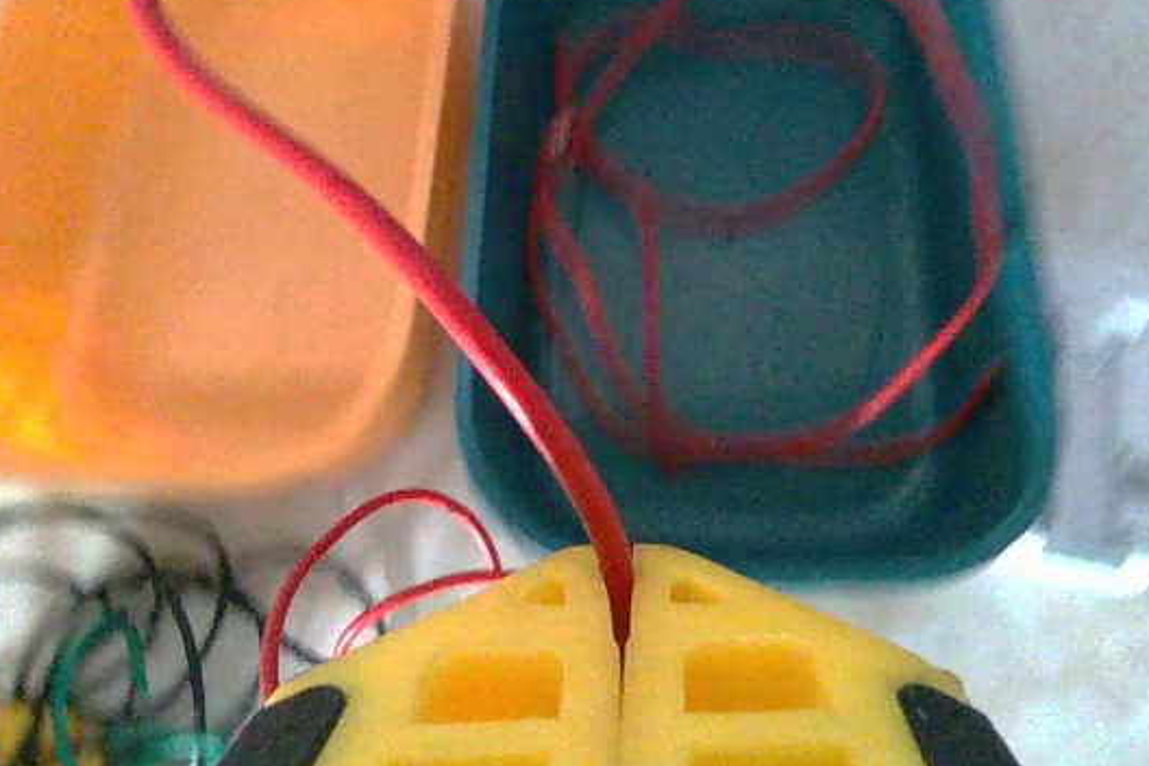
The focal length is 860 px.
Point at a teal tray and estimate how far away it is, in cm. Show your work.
Position in the image: (1017, 460)
Edge pixels: (471, 238), (1029, 209)
Size in the image = sqrt((1029 - 471)**2 + (238 - 209)**2) = 559 px
Real size ~ 16.3 cm
Depth = focal length * real size / size in the image = 860 * 16.3 / 559 = 25.1 cm
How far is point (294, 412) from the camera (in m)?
0.302
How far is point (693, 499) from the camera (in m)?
0.285
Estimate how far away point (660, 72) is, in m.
0.345
